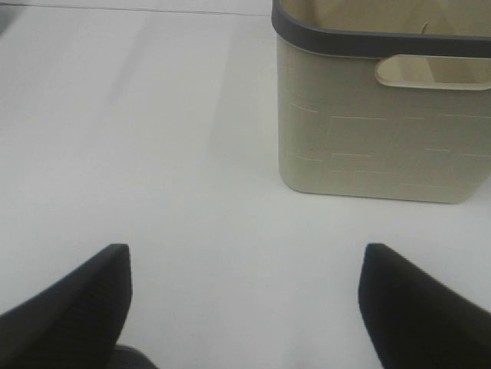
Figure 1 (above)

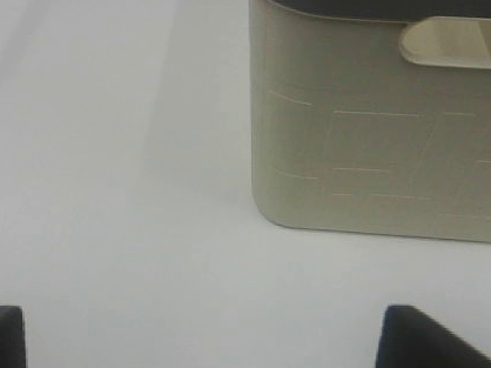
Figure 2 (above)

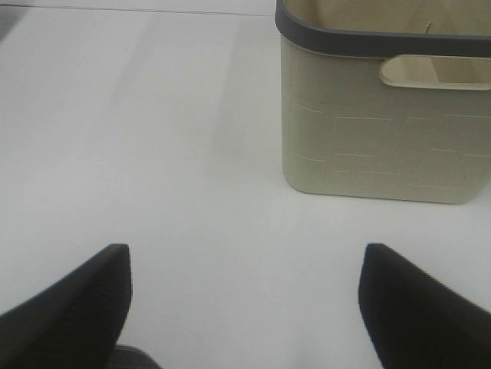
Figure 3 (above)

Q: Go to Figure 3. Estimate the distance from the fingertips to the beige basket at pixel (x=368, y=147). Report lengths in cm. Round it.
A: 26 cm
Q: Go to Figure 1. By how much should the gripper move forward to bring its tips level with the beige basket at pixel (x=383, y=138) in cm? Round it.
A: 22 cm
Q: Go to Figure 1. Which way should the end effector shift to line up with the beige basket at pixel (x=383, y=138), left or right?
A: Right
